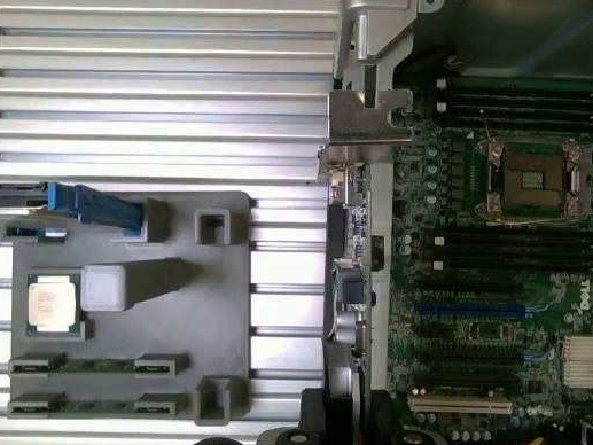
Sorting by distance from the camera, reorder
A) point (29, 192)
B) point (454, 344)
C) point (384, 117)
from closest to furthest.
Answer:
point (384, 117)
point (29, 192)
point (454, 344)

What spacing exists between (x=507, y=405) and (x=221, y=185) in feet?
1.044

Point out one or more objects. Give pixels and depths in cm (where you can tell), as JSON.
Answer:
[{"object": "gpu", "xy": [343, 286]}, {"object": "motherboard", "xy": [521, 286], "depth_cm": 38.2}]

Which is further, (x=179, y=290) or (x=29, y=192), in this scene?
(x=179, y=290)

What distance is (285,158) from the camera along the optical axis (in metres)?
0.426

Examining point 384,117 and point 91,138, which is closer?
point 384,117

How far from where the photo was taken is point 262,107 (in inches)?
16.90

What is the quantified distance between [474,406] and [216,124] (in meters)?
0.343

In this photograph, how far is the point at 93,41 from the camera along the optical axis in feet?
1.438

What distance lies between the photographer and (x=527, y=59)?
1.199ft

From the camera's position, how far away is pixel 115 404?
40.4 centimetres

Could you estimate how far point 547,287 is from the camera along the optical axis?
1.273 ft

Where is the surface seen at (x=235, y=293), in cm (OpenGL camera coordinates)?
(-5.6, -6.5, -41.7)

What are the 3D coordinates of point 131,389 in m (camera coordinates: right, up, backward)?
(-0.149, -0.151, -0.408)

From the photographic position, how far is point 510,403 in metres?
0.371

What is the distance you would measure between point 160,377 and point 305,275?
0.526 ft

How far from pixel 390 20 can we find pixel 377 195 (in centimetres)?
10.1

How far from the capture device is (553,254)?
387 millimetres
